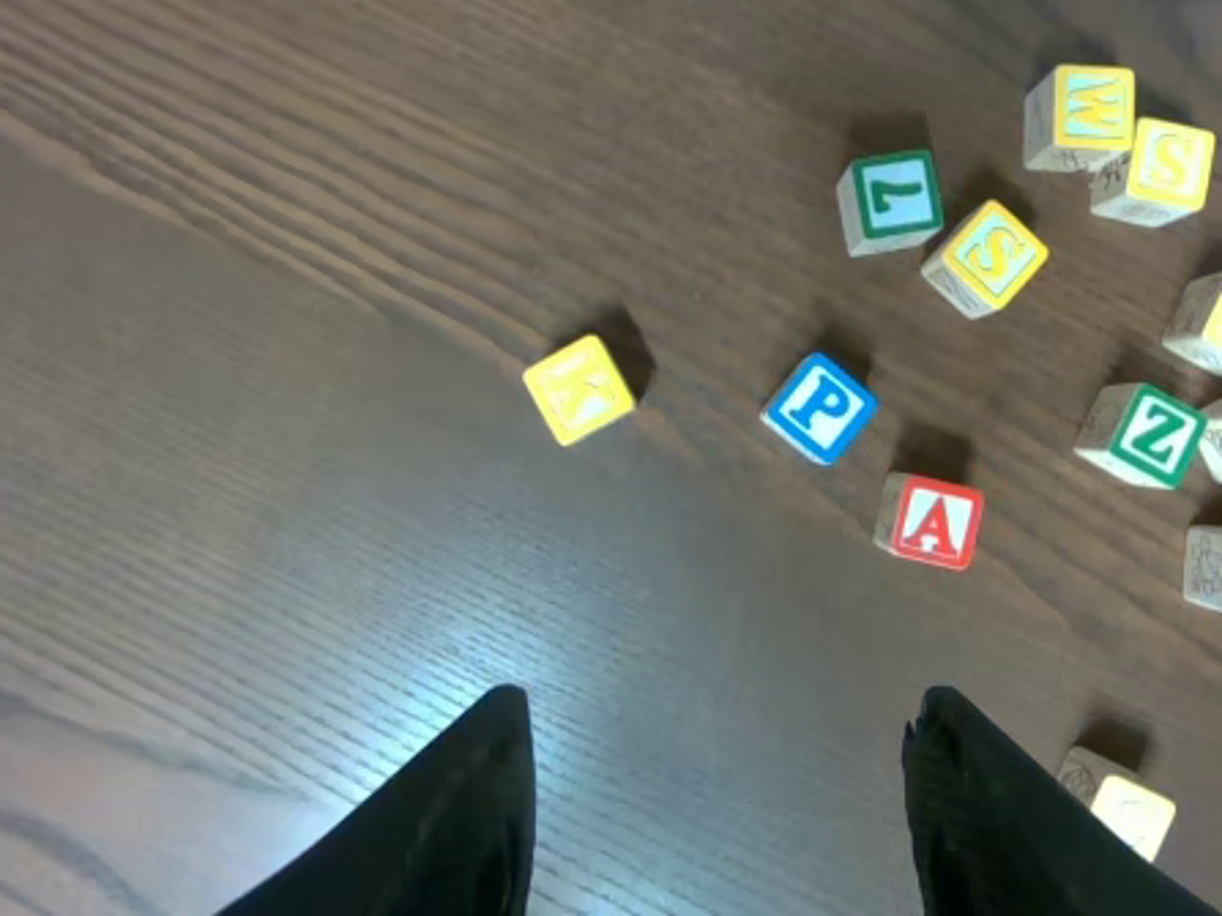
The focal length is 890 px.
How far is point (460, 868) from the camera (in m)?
0.07
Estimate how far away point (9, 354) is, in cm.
33.8
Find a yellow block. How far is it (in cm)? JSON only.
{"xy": [578, 384], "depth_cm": 31.8}
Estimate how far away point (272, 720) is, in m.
0.34
